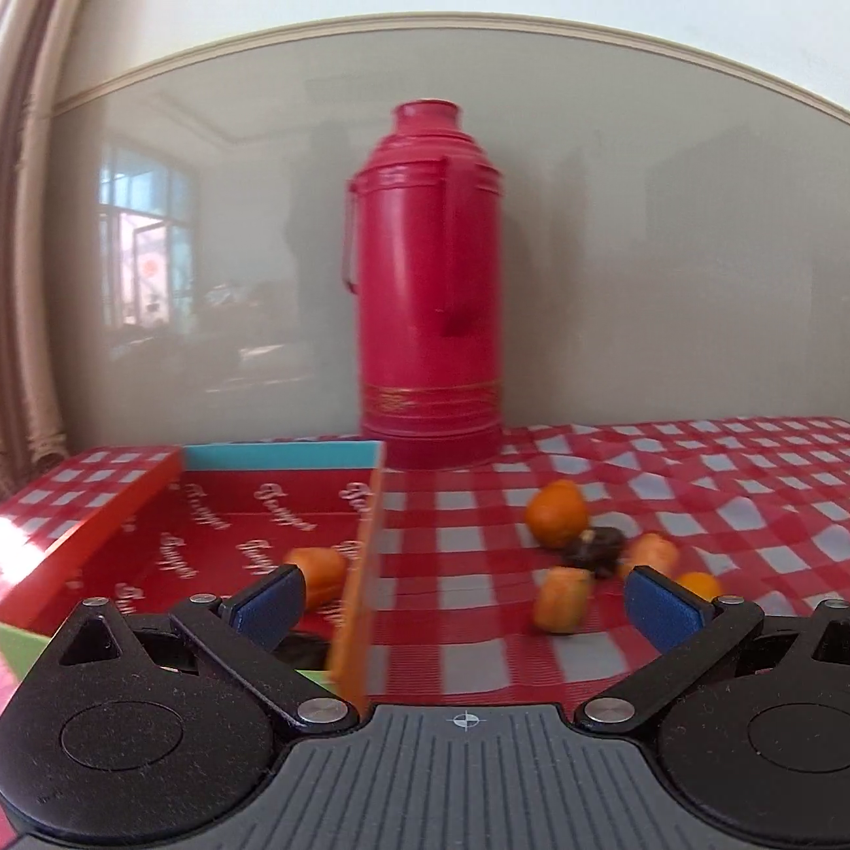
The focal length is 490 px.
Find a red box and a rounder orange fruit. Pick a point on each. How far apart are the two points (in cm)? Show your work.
Red box: pixel (108, 524), depth ≈ 23.5 cm
Rounder orange fruit: pixel (556, 522), depth ≈ 30.3 cm
Gap in the image plane ≈ 27.3 cm
Depth gap = 30.3 − 23.5 = 6.8 cm
Total distance = √(gap in the image plane² + depth gap²) = √(27.3² + 6.8²) = 28.1 cm
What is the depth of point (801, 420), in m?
0.616
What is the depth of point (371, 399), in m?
0.467
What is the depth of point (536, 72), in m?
0.481
